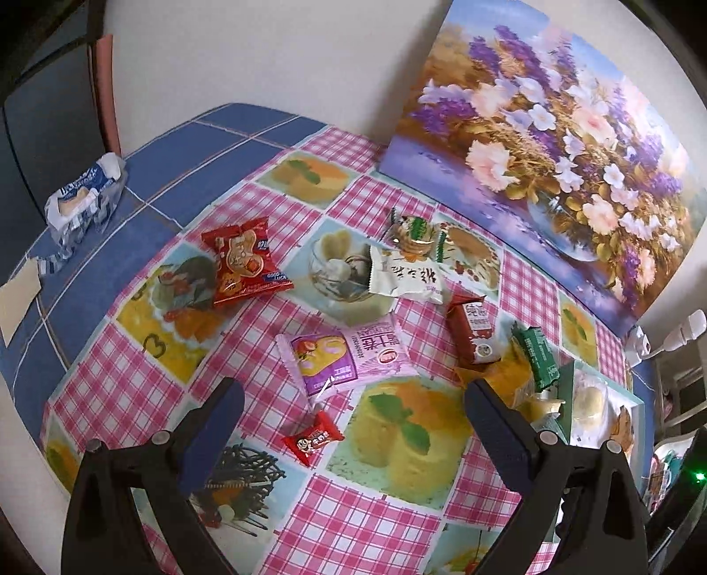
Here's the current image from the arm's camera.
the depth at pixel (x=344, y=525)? Maybe 15.9 cm.
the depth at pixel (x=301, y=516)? Maybe 15.7 cm.
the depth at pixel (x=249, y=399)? Maybe 19.7 cm.
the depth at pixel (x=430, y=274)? Maybe 27.8 cm.
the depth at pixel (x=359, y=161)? Maybe 40.4 cm.
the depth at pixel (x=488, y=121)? Maybe 28.2 cm.
